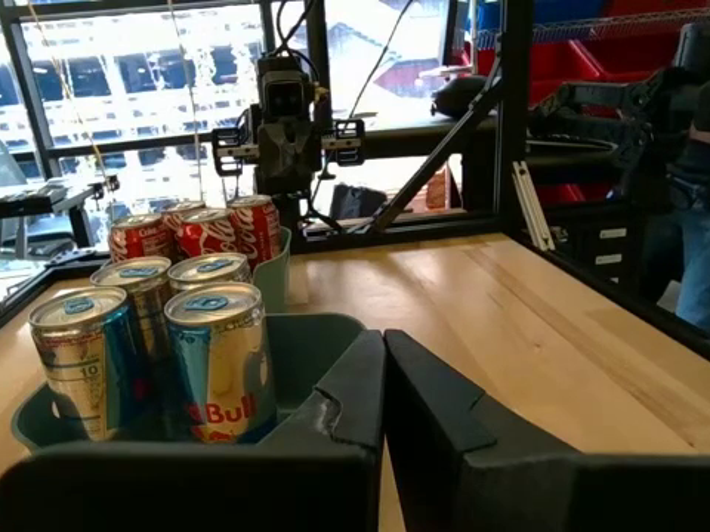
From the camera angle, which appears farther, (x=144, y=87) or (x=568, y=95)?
(x=144, y=87)

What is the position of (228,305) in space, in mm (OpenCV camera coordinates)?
(-67, 21, 248)

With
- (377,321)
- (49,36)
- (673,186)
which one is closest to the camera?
(377,321)

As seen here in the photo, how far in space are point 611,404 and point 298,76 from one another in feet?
1.505

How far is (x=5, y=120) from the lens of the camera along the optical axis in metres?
3.252

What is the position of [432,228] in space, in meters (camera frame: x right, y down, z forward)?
(0.130, -0.064, 0.824)

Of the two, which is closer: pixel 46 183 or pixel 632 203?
pixel 632 203

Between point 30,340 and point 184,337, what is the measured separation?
1.353 feet

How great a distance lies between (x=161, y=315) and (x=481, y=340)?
318 millimetres

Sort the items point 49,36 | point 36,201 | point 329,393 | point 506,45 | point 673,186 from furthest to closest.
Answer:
point 49,36, point 36,201, point 673,186, point 506,45, point 329,393

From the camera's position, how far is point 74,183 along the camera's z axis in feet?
7.920

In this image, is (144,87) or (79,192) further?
(144,87)

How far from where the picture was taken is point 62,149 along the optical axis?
10.898ft

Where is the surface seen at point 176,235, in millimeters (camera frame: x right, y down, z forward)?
(-194, -33, 508)

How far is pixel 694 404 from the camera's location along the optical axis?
0.378 meters

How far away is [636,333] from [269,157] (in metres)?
0.425

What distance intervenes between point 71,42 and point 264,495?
3991mm

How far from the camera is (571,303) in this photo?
558 mm

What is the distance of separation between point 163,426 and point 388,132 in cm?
92.2

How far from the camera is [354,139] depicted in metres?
0.577

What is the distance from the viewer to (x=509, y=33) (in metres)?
0.725

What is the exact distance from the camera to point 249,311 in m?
0.242

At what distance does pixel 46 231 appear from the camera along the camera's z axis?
3.018m
